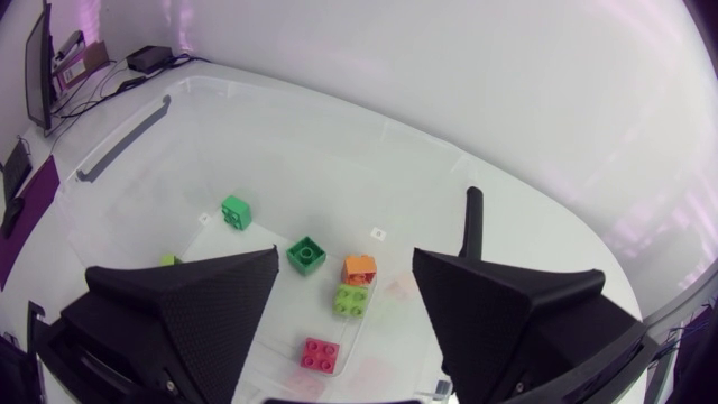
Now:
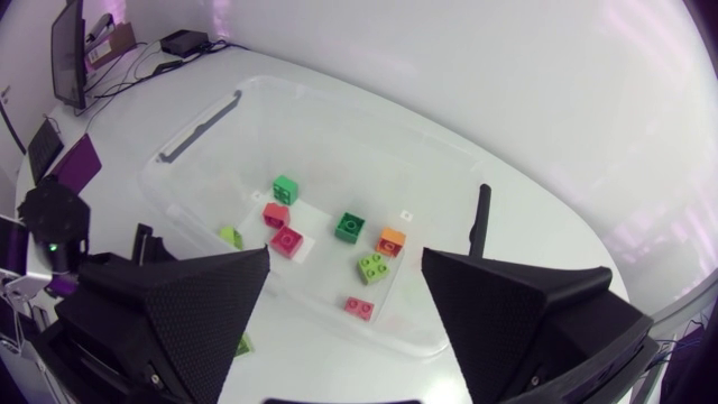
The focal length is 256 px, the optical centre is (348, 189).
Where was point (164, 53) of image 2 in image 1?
[130, 70]
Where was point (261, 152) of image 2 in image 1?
[204, 167]
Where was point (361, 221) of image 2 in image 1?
[318, 248]
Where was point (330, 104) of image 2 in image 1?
[267, 101]
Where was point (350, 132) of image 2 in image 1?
[294, 135]
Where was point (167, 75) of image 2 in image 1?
[130, 92]
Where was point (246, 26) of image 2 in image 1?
[208, 37]
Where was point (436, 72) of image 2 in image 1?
[408, 69]
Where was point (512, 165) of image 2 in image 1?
[499, 167]
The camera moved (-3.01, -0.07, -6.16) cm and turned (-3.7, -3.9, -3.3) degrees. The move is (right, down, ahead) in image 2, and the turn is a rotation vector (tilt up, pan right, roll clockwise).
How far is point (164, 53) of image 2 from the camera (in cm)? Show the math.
Match in image 1: (130, 70)
Lens distortion: too large to triangulate
Depth ≈ 72.0 cm
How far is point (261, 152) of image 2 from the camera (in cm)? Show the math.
Match in image 1: (204, 167)
Lens distortion: too large to triangulate
Depth ≈ 33.6 cm
